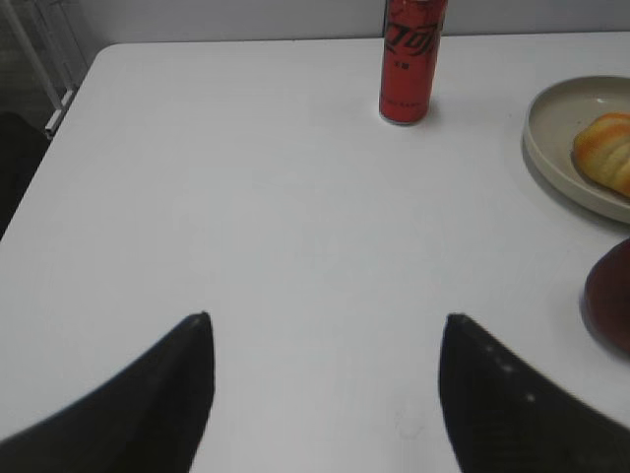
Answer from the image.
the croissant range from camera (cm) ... 44.6
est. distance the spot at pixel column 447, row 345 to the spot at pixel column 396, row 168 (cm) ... 41.1
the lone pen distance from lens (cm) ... lone pen not visible
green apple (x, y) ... no green apple visible
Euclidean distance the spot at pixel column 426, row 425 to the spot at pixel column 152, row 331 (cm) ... 22.0
